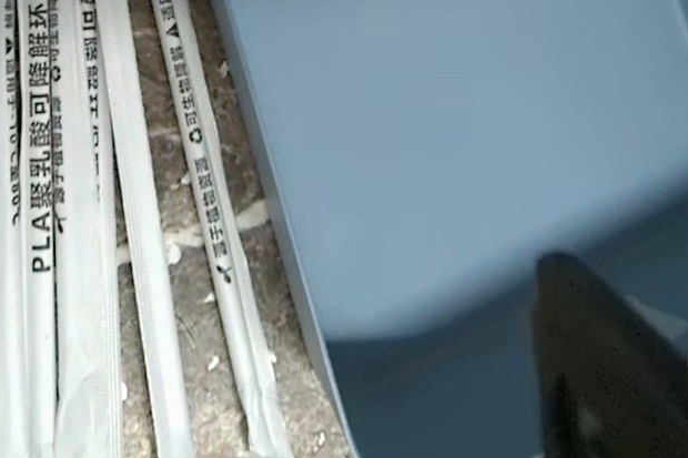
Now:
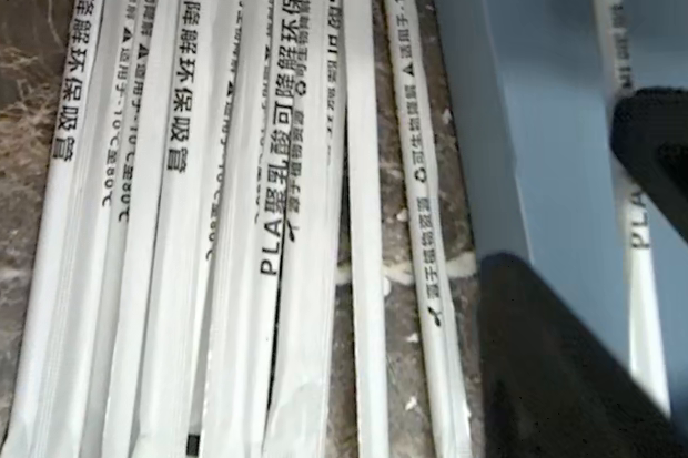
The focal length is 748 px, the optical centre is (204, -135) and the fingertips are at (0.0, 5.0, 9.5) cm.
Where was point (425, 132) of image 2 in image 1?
[198, 91]
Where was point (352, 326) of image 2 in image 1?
[136, 302]
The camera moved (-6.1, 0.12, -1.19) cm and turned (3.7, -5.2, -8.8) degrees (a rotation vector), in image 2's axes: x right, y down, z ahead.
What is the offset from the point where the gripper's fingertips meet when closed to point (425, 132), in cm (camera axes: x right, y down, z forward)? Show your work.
In image 1: (198, 91)
Lens distortion: small
Without the rotation = (198, 91) rotated by (-3.7, 5.2, 8.8) degrees = (227, 147)
Shift in x = 227 - 425 = -198 px
Pixels from centre = 227 - 204 = 23 px
Depth = (focal length * move right - pixels from centre * move ahead) / shift = (748 * (-6.1) - 23 * (-1.19)) / (-198) = (-4562.8 - (-27.37)) / (-198) = -4535.43 / (-198) = 22.9 cm
Right of the camera ≈ 6.8 cm
Down from the camera ≈ 7.7 cm
Offset = (right, down, depth) - fingertips = (6.8, 7.7, 22.9) - (0.0, 5.0, 9.5) = (6.8, 2.7, 13.4) cm
Is that point where the fingertips would close? no
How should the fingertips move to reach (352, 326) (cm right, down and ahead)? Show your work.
In image 1: (136, 302)
Lens distortion: small
Without the rotation = (136, 302) rotated by (-3.7, 5.2, 8.8) degrees = (131, 354)
Shift in x = 131 - 352 = -221 px
Pixels from centre = 131 - 204 = -73 px
Depth = (focal length * move right - pixels from centre * move ahead) / shift = (748 * (-6.1) - (-73) * (-1.19)) / (-221) = (-4562.8 - 86.87) / (-221) = -4649.67 / (-221) = 21.0 cm
Right of the camera ≈ 4.2 cm
Down from the camera ≈ 12.2 cm
Offset = (right, down, depth) - fingertips = (4.2, 12.2, 21.0) - (0.0, 5.0, 9.5) = (4.2, 7.2, 11.5) cm
Is that point where the fingertips would close? no
